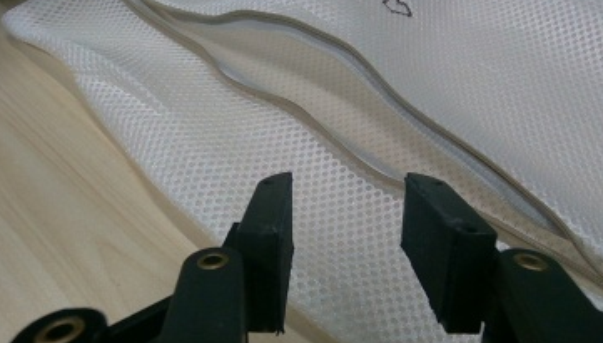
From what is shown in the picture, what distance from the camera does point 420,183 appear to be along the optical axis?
0.314 ft

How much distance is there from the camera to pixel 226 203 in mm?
160

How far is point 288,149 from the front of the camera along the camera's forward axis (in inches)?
6.98

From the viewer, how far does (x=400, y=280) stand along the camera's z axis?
5.64 inches

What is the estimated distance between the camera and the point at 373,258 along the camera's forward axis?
148 millimetres

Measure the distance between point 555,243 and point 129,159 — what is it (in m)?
0.202

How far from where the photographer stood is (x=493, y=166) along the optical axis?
0.143 metres

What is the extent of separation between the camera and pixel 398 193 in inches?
6.41

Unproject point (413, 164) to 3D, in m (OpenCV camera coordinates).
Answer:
(0.053, -0.003, 0.171)

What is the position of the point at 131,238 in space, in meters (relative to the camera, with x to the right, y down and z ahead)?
(-0.077, 0.030, 0.165)

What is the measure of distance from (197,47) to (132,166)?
0.083 meters

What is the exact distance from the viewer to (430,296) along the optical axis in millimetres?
84

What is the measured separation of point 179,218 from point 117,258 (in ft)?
0.100

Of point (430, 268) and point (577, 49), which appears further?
point (577, 49)

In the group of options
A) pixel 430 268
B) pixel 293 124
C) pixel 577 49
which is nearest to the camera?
pixel 430 268

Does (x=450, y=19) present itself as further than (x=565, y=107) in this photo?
Yes

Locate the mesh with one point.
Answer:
(348, 221)

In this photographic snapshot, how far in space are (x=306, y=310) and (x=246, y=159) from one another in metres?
0.075
